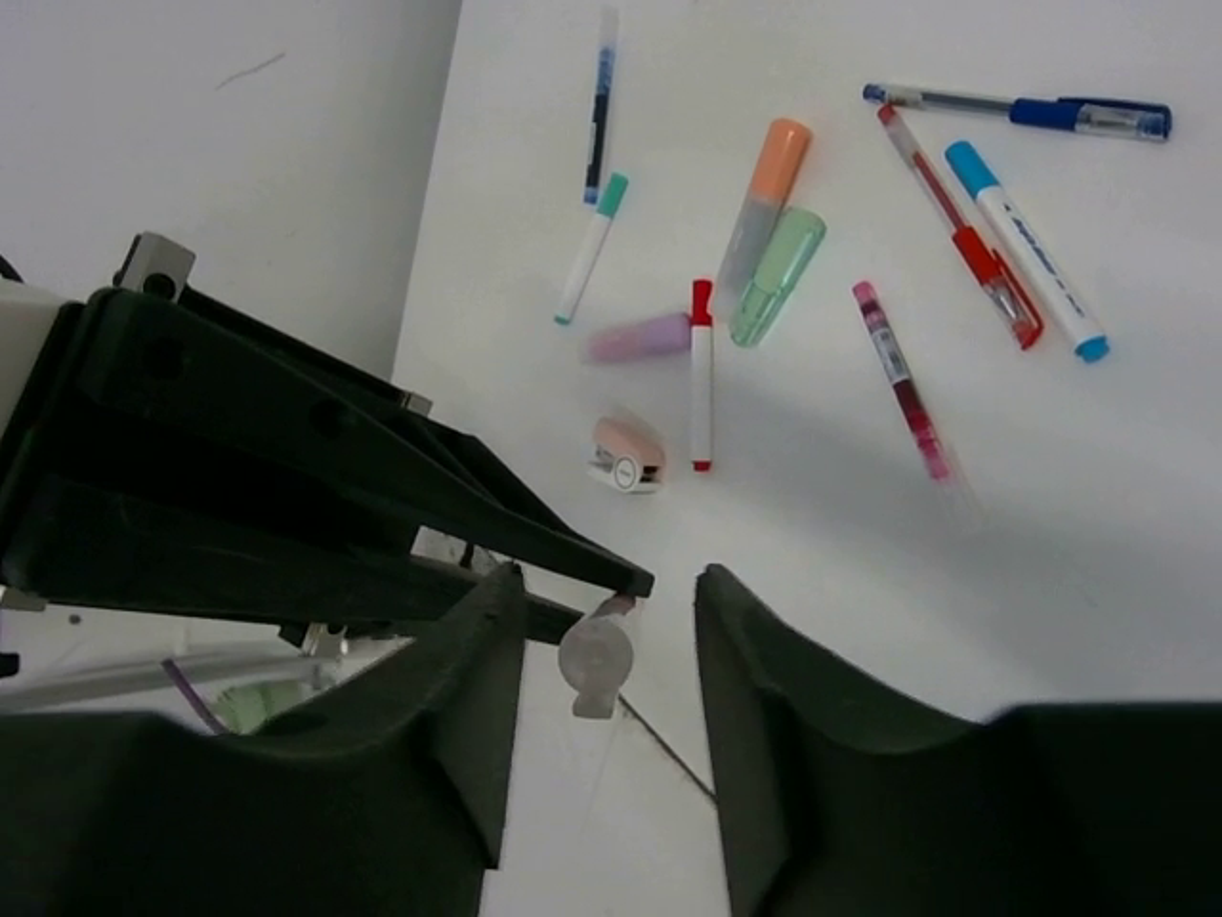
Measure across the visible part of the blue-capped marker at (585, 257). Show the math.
Actual size ≈ 12.4 cm
Edges: (558, 323), (621, 174)
Size in pixels = √((621 - 558)² + (323 - 174)²) = 162 px
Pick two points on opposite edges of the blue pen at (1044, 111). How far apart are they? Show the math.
Actual size ≈ 14.6 cm
Edges: (863, 93), (1171, 124)
Size in pixels = √((1171 - 863)² + (124 - 93)²) = 310 px
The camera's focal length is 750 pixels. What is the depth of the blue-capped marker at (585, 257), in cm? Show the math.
Distance = focal length × actual size / size in pixels = 750 × 12.4 / 162 = 57.4 cm
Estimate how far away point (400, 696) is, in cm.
8.3
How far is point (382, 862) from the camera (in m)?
0.059
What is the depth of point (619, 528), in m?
0.553
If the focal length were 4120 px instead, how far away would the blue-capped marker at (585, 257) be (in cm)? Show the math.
Distance = focal length × actual size / size in pixels = 4120 × 12.4 / 162 = 315.4 cm
